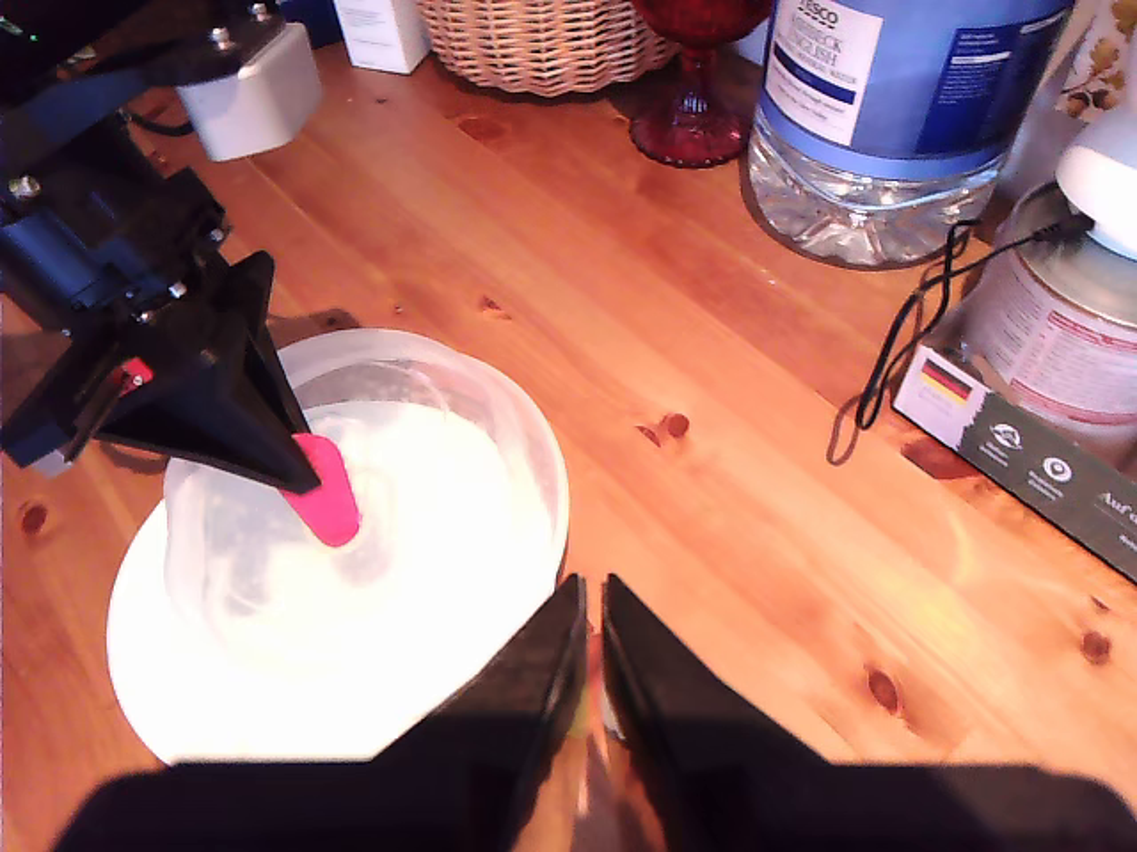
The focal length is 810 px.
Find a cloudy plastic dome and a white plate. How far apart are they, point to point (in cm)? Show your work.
Cloudy plastic dome: at (436, 489), depth: about 40.0 cm
White plate: at (198, 682), depth: about 34.7 cm
Offset in the image plane: about 12.1 cm
Depth offset = 40.0 - 34.7 = 5.3 cm
Distance = sqrt(offset in the image plane^2 + depth offset^2) = sqrt(12.1^2 + 5.3^2) = 13.2 cm
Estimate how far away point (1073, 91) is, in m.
0.414
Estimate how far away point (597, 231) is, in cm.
54.8
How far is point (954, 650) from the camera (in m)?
0.366
